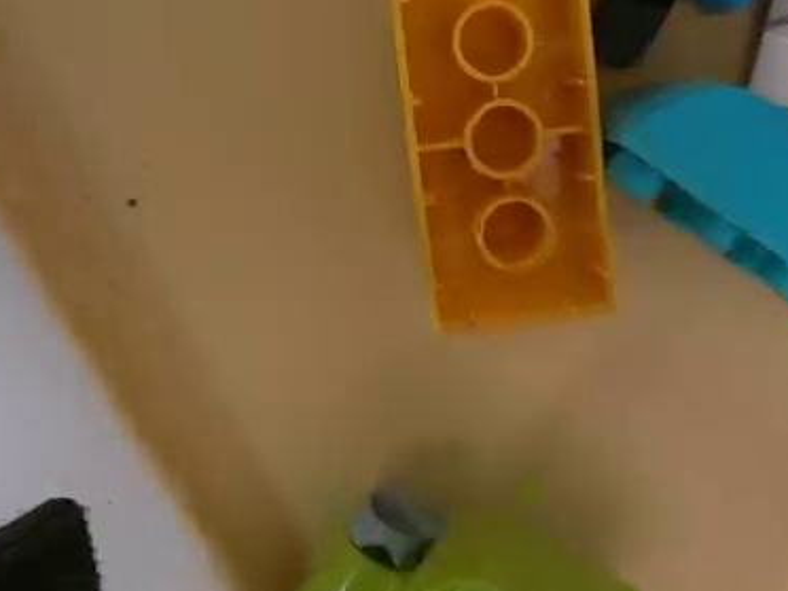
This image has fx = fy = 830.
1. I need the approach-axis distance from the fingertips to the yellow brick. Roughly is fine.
Approx. 0.07 meters.
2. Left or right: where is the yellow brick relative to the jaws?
The yellow brick? right.
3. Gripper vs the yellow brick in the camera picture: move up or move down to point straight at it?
Move the hand up.
